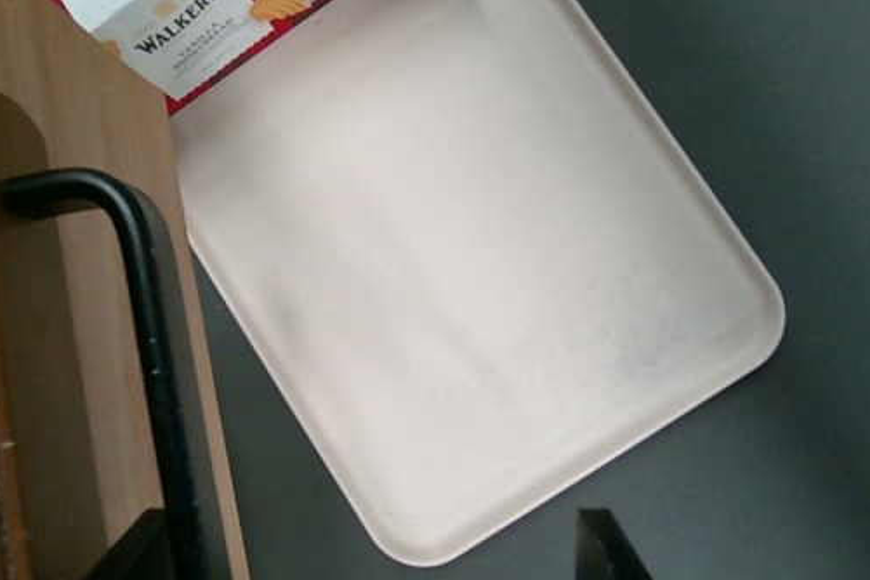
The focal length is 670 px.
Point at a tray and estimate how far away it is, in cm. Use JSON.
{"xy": [485, 276], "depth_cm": 39.3}
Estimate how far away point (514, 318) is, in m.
0.390
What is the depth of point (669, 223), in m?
0.383
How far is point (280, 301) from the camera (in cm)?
40.5
